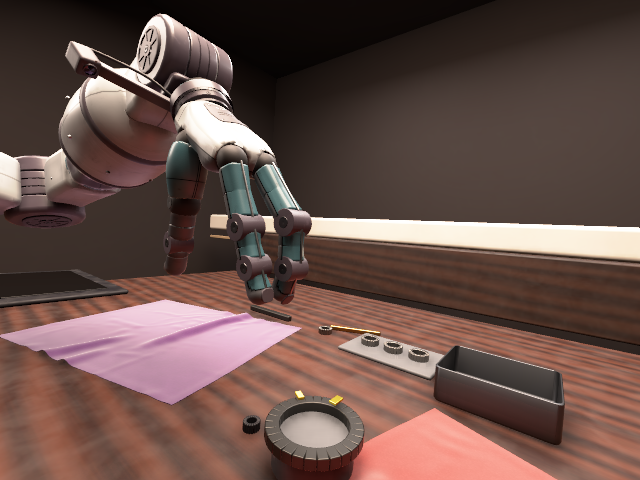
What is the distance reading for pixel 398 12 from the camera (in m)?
2.236

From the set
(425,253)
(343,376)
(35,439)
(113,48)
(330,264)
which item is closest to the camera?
(35,439)

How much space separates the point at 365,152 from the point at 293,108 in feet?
3.486

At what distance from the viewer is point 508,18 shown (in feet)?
6.623

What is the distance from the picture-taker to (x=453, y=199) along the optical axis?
220.8cm

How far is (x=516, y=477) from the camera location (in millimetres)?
327

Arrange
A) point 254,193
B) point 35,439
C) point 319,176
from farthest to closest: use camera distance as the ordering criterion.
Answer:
point 254,193 > point 319,176 > point 35,439

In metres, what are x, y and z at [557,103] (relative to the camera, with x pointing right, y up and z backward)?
(1.459, 0.838, -1.854)

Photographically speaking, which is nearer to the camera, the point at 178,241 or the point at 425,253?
the point at 178,241

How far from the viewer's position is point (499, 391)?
0.419m

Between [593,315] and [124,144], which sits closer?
[124,144]

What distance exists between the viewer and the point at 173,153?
0.269 metres

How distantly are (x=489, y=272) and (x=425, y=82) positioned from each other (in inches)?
74.46

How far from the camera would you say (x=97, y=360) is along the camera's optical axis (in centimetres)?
53.1

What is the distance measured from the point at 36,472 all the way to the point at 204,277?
116.9 centimetres

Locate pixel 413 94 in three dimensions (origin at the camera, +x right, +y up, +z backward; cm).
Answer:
(74.5, 115.9, -240.4)

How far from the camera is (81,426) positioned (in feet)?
1.191

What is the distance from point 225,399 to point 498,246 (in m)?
1.099

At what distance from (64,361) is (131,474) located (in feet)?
1.109

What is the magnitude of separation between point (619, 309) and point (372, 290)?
761mm

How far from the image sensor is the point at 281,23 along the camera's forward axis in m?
2.439

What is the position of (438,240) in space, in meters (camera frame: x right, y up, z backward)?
(0.503, -0.002, -1.280)

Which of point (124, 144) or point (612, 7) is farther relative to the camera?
point (612, 7)
